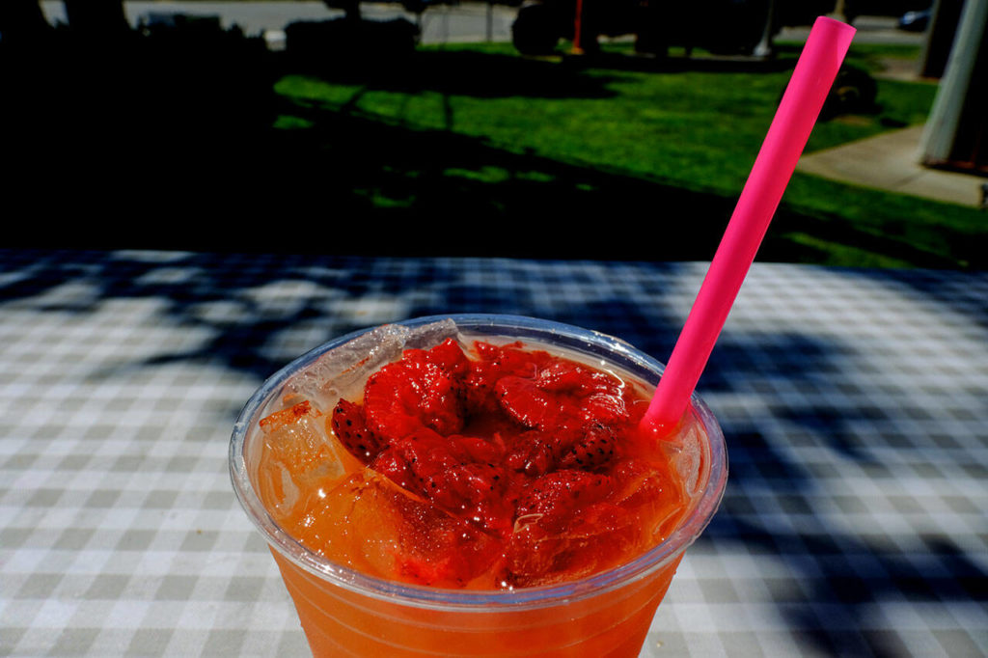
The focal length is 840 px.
Give me the width of the plastic cup at (482, 616), please.
Options: 13.6 centimetres | 8.6 centimetres
8.6 centimetres

Give me the width of the strawberry piece at (417, 394), please. In cm, please.
2.0 centimetres

Give me the width of the pink straw, please. In cm, please.
0.7 centimetres

Depth to the strawberry piece at (417, 394), please.
Options: 19.9 centimetres | 198.6 centimetres | 42.9 centimetres | 92.3 centimetres
19.9 centimetres

Need depth of the plastic cup at (482, 616) from the camera.
Options: 7.9 centimetres | 15.4 centimetres
15.4 centimetres

distance camera the pink straw
Options: 16.9 centimetres | 91.6 centimetres | 52.2 centimetres | 29.7 centimetres
16.9 centimetres

